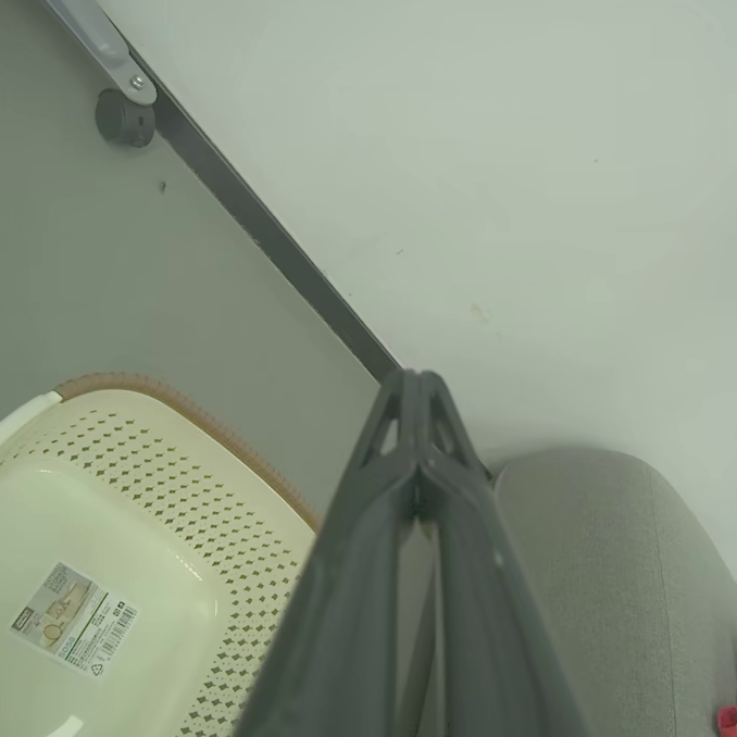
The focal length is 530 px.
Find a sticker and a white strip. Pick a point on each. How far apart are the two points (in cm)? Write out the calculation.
Sticker: at (75, 621), depth ≈ 41.2 cm
White strip: at (12, 425), depth ≈ 28.0 cm
Difference in the image plane ≈ 18.0 cm
Depth difference = 41.2 - 28.0 = 13.2 cm
Total distance = sqrt(difference in the image plane^2 + depth difference^2) = sqrt(18.0^2 + 13.2^2) = 22.3 cm
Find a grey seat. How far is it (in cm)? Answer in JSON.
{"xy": [646, 608], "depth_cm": 56.3}
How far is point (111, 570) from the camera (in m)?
0.44
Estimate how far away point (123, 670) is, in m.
0.42
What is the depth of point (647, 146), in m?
0.53
